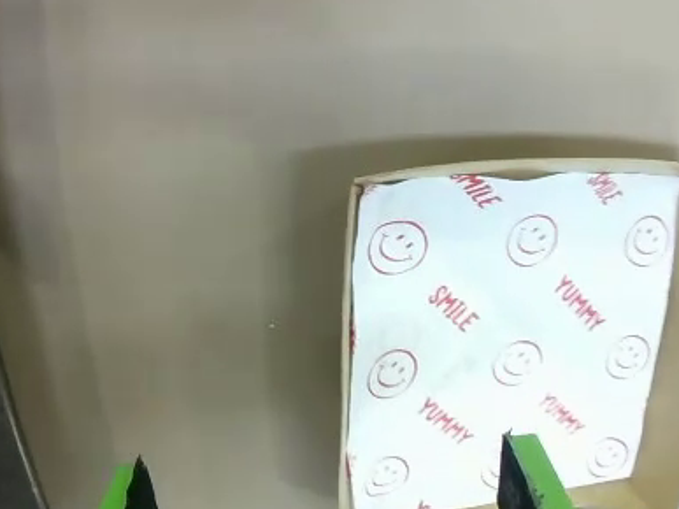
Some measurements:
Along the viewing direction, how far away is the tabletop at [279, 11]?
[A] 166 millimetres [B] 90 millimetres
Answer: A
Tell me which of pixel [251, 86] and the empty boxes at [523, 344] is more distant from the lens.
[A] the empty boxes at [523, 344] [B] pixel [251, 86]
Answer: A
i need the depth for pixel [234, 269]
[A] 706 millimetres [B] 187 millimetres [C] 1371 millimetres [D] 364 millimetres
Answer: B
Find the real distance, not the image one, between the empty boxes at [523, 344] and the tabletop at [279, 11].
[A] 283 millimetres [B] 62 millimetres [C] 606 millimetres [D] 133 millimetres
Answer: D
